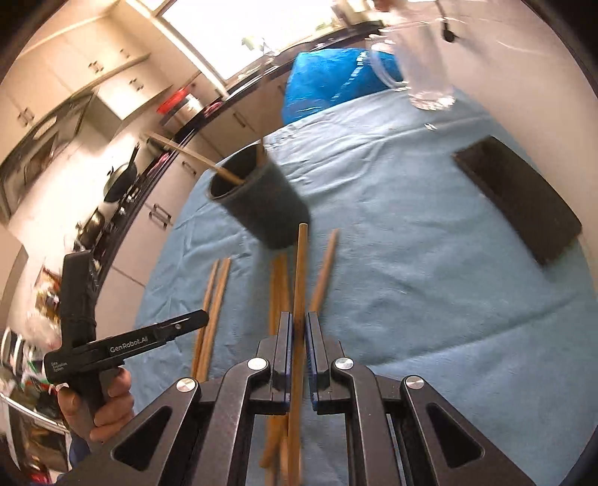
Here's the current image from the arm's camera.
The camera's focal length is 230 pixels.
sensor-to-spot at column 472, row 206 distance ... 16.6 cm
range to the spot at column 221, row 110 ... 126.5 cm
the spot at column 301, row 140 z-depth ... 40.4 cm
